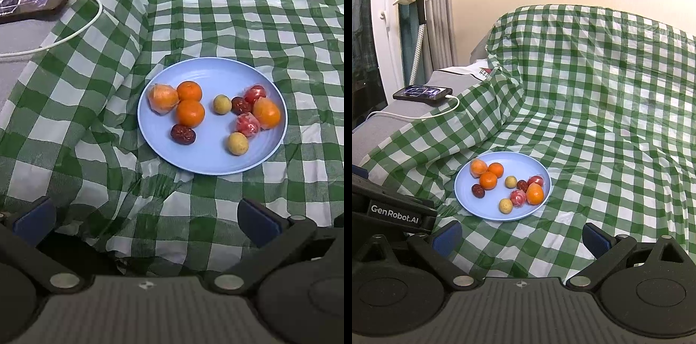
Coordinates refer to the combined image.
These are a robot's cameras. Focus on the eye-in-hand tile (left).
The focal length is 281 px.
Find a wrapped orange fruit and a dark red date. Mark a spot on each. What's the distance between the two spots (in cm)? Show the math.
Wrapped orange fruit: pixel (163, 99), depth ≈ 37.2 cm
Dark red date: pixel (183, 134), depth ≈ 34.9 cm
Difference across the image ≈ 5.2 cm
Depth difference = 37.2 - 34.9 = 2.3 cm
Distance = sqrt(difference across the image^2 + depth difference^2) = sqrt(5.2^2 + 2.3^2) = 5.7 cm
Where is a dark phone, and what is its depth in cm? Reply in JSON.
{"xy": [16, 6], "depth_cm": 32.4}
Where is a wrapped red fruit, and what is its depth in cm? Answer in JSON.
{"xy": [248, 125], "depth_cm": 33.5}
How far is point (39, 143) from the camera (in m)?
0.238
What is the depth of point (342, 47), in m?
0.424
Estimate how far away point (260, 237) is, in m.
0.108
